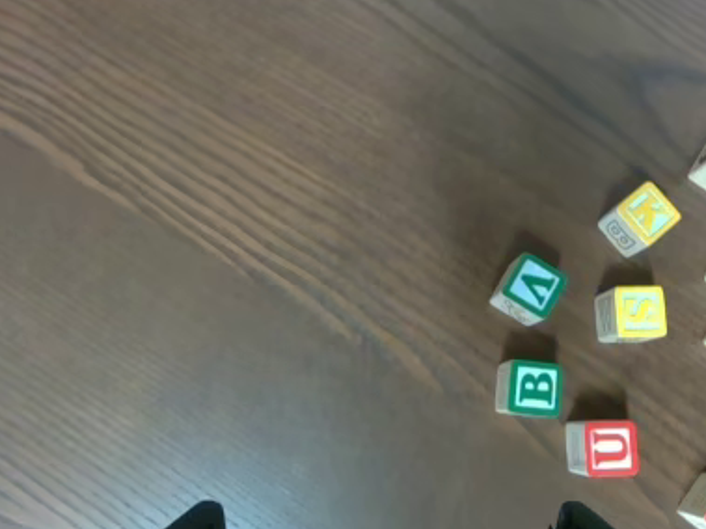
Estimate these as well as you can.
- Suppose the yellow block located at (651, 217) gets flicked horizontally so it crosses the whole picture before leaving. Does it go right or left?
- left
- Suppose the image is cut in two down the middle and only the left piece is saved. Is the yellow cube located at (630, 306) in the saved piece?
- no
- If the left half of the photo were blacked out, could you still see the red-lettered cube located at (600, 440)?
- yes
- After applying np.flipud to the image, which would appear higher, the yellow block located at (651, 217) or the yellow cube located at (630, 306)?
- the yellow cube
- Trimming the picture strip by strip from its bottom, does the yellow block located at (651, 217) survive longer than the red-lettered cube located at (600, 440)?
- yes
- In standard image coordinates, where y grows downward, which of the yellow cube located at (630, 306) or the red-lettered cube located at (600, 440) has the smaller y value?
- the yellow cube
